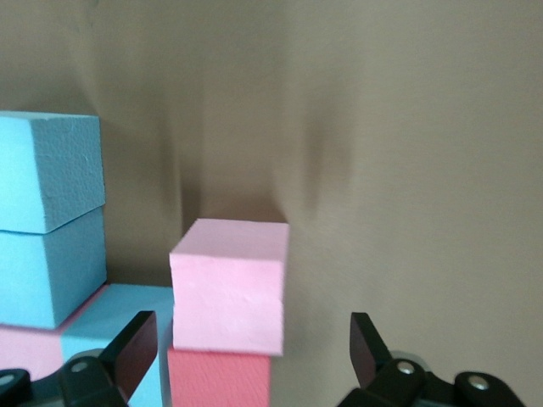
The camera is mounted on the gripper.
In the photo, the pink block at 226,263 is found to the left of the gripper.
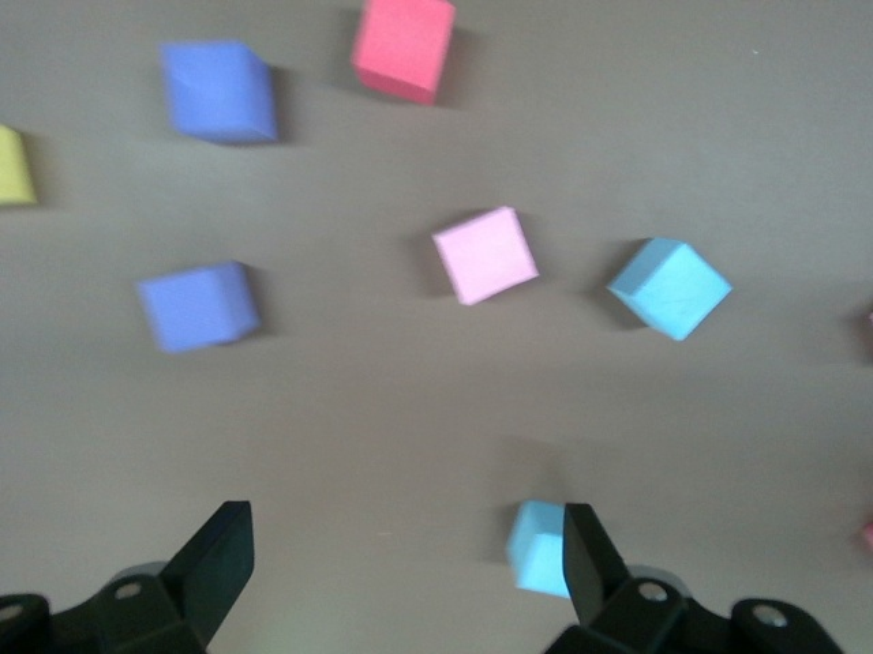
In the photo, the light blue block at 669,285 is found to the right of the gripper.
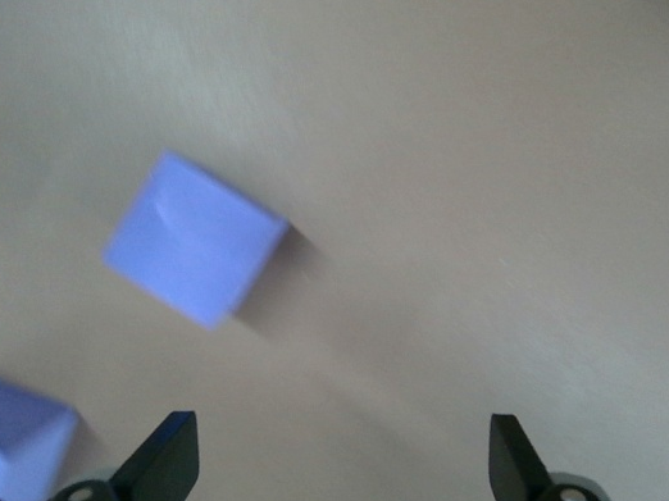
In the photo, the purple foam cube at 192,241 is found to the left of the gripper.
